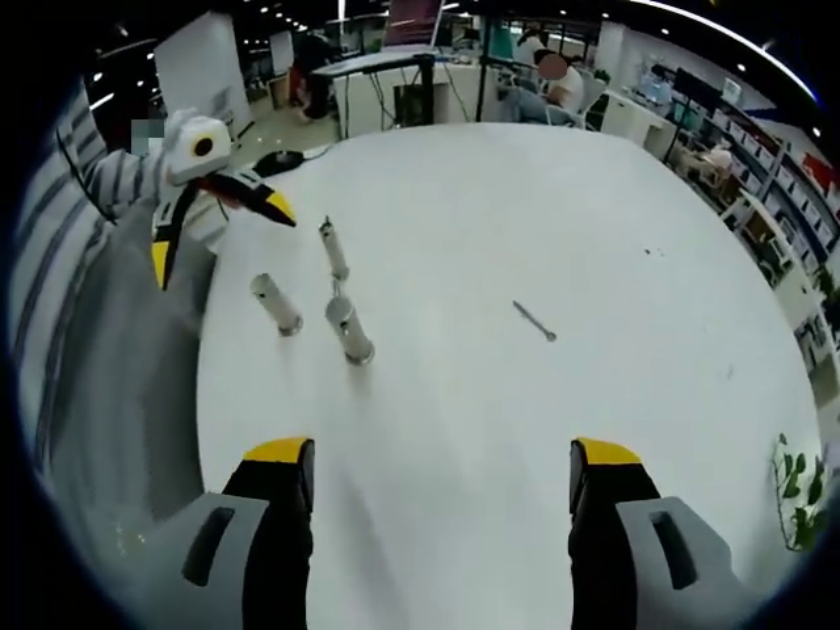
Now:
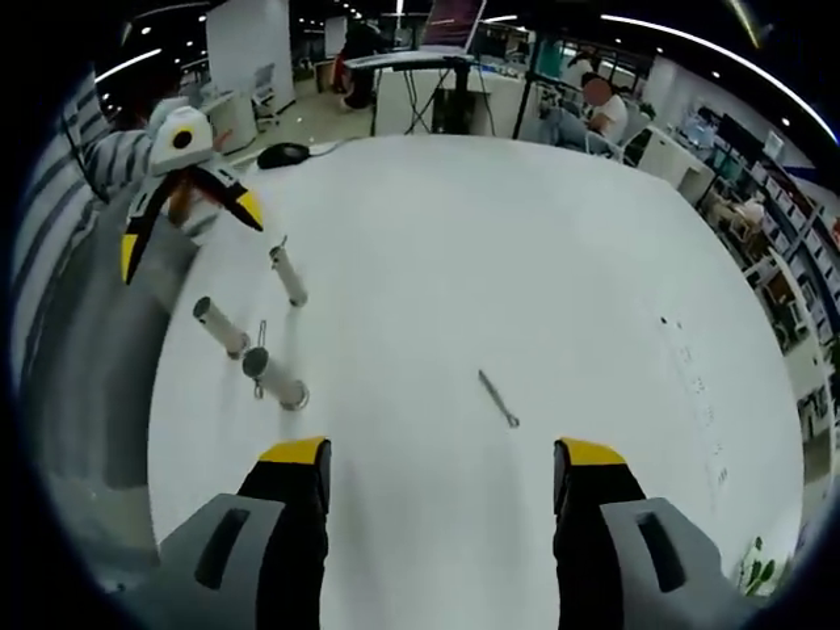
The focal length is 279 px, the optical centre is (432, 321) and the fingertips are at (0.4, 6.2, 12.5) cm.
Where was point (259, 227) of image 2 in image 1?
[291, 222]
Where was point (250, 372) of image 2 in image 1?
[334, 317]
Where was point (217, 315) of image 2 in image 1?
[274, 290]
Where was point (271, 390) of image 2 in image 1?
[345, 341]
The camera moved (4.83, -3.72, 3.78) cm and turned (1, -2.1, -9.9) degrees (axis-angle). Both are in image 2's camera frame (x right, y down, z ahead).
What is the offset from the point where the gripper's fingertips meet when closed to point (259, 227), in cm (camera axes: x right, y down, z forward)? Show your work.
In image 1: (291, 222)
Lens distortion: too large to triangulate
Depth: about 23.0 cm
Right of the camera: about -17.5 cm
Down from the camera: about -9.4 cm
From the fingertips = (right, down, depth) - fingertips = (-17.5, -9.4, 23.0) - (0.4, 6.2, 12.5) = (-17.9, -15.6, 10.5) cm
Is that point where the fingertips would close? no
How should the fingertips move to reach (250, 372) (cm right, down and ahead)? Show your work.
In image 1: (334, 317)
Lens distortion: too large to triangulate
Depth: about 13.1 cm
Right of the camera: about -10.3 cm
Down from the camera: about 2.9 cm
From the fingertips = (right, down, depth) - fingertips = (-10.3, 2.9, 13.1) - (0.4, 6.2, 12.5) = (-10.7, -3.3, 0.6) cm
Is that point where the fingertips would close? no
